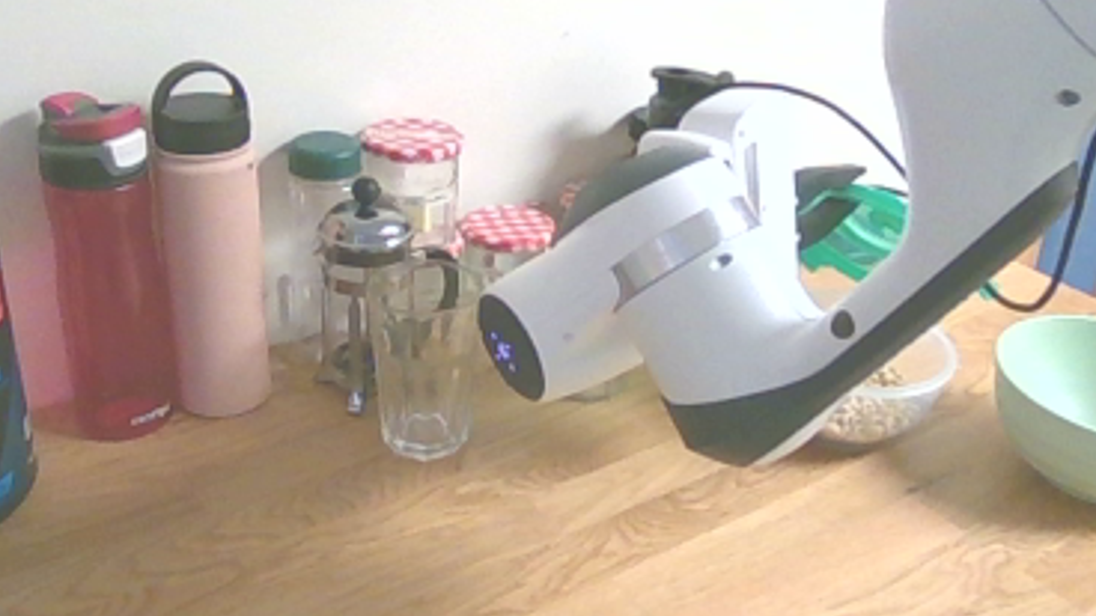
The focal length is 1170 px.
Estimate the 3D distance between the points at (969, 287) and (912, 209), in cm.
4.3
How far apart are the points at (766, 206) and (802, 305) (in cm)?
18.6
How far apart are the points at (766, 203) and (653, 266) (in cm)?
20.7
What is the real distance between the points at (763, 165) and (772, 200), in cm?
3.0
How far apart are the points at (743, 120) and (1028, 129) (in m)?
0.289
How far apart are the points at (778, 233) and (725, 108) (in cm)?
10.8
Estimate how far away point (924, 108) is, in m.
0.486
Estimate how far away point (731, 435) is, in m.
0.608
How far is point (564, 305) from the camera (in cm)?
64.4
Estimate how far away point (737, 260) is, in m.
0.612
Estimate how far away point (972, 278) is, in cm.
51.4
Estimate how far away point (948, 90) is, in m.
0.474
